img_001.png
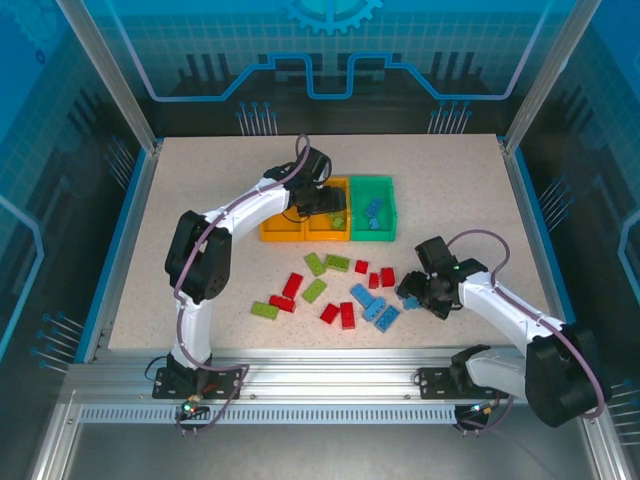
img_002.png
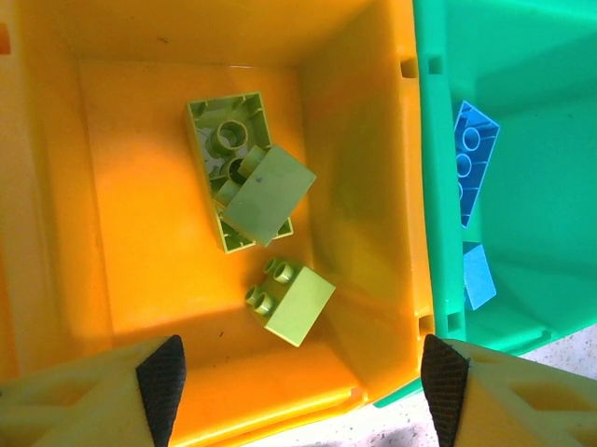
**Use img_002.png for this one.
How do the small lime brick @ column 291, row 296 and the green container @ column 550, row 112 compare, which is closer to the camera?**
small lime brick

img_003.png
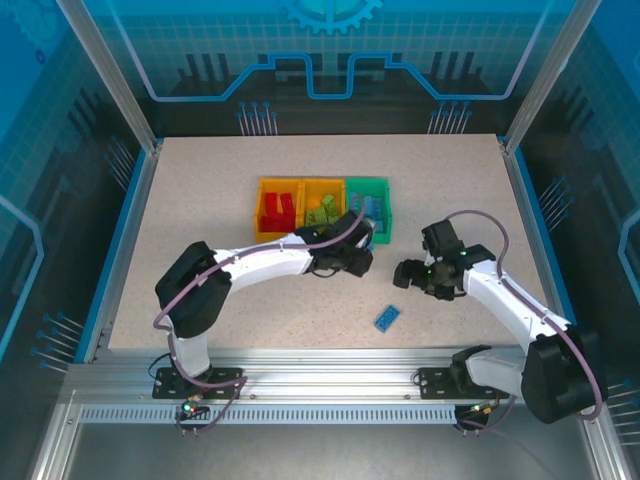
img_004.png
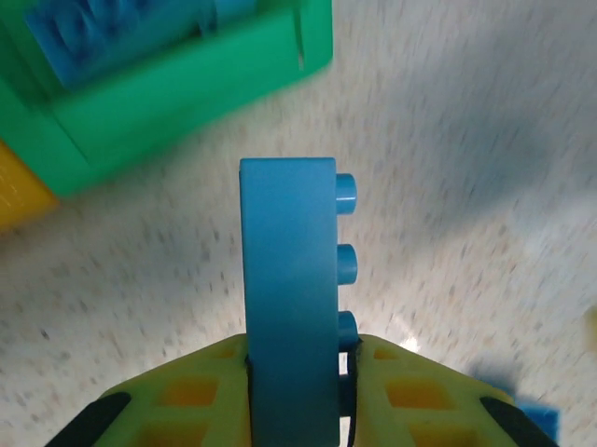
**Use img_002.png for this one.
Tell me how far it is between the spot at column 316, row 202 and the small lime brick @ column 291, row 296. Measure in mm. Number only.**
50

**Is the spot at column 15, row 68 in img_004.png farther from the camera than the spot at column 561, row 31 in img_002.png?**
no

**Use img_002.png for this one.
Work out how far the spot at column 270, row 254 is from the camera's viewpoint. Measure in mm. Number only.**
181

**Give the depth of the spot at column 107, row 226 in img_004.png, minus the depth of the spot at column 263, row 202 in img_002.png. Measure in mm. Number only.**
21

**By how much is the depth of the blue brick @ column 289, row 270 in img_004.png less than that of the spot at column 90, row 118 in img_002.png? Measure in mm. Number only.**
73

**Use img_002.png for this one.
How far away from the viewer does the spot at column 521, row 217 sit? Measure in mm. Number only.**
203

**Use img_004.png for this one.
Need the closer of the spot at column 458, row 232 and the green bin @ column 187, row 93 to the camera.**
green bin @ column 187, row 93

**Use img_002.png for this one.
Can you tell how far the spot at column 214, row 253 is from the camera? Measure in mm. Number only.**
171

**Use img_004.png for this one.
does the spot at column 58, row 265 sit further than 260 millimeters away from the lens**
no

